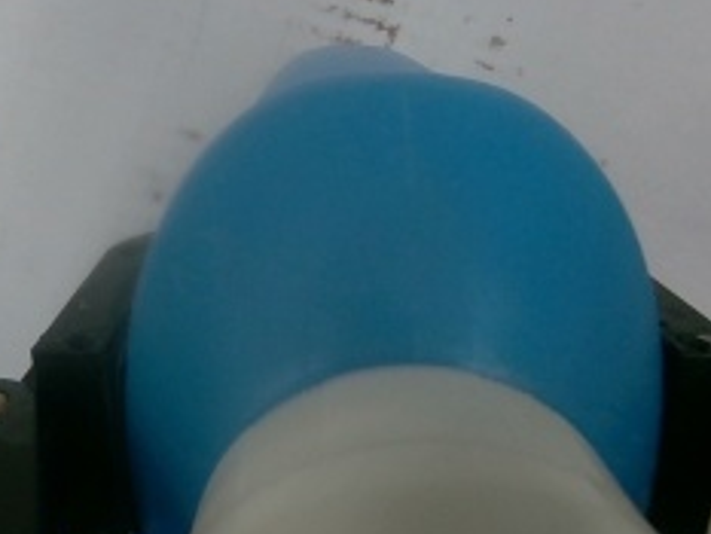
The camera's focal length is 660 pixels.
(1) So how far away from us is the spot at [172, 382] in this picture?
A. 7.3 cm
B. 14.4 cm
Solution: A. 7.3 cm
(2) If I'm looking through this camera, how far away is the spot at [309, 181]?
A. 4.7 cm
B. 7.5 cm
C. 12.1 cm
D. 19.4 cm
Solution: B. 7.5 cm
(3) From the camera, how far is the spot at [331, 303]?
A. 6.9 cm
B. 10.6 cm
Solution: A. 6.9 cm
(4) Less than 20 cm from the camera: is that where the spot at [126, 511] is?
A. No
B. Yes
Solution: B. Yes
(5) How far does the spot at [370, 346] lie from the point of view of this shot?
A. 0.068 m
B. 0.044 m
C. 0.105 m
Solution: A. 0.068 m
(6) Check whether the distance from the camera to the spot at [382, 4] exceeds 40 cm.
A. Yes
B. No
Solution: B. No
